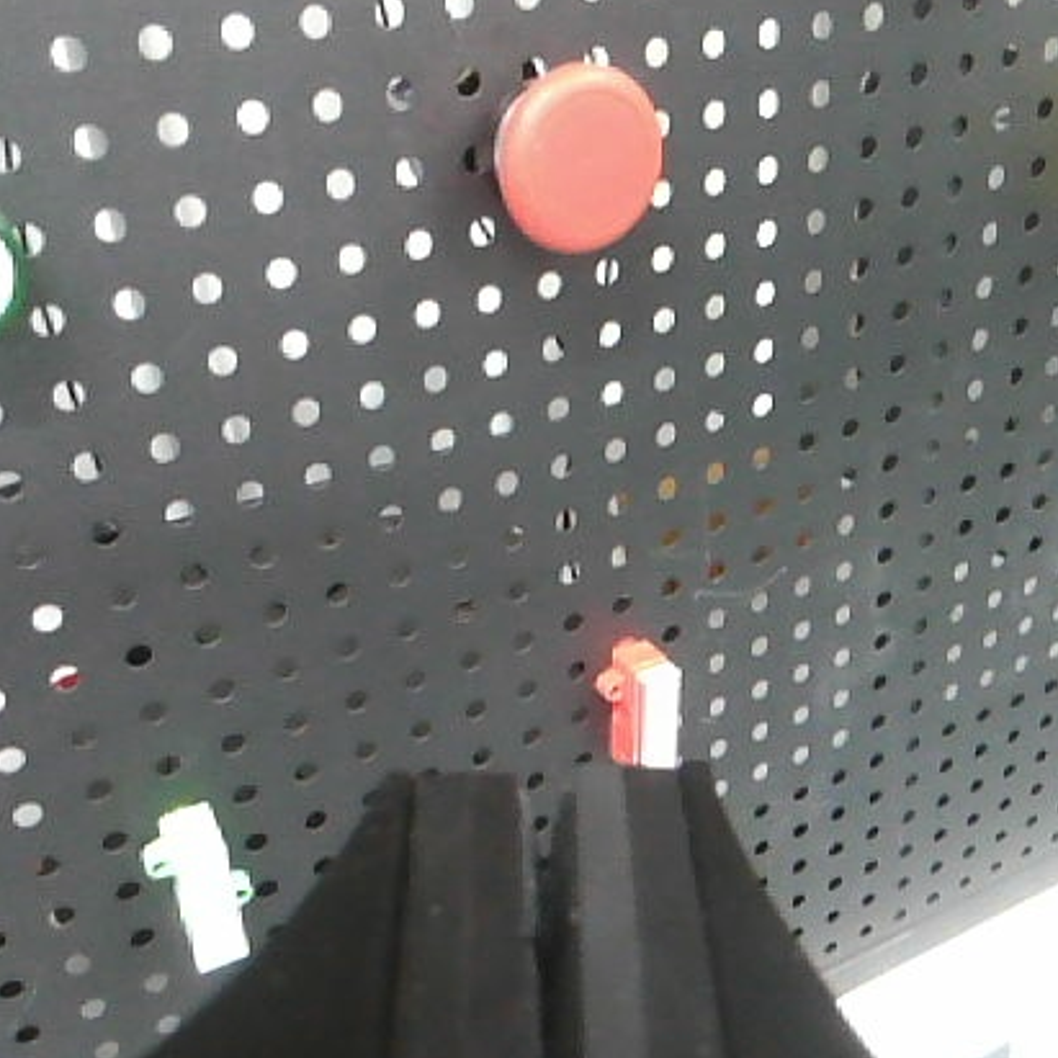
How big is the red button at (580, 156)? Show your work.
True size ~ 3.8 cm
Edge pixels: (580, 63), (580, 250)
Apparent size = 250 - 63 = 187 px
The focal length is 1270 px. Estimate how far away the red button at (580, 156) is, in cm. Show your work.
Depth = focal length * true size / apparent size = 1270 * 3.8 / 187 = 25.8 cm
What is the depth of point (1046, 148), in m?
0.361
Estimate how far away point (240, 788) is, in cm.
31.9
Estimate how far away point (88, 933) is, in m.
0.311
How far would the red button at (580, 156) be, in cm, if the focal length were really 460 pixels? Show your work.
Depth = focal length * true size / apparent size = 460 * 3.8 / 187 = 9.3 cm
